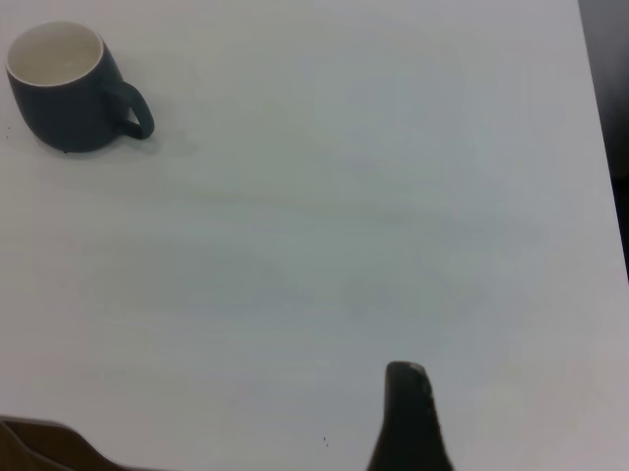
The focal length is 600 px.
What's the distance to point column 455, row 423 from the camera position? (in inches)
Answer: 18.0
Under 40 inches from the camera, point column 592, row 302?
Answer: yes
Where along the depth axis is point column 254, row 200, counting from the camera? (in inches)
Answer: 21.6
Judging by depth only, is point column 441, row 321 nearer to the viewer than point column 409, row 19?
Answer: yes
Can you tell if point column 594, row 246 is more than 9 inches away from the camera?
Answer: yes
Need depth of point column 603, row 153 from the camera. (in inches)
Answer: 23.2
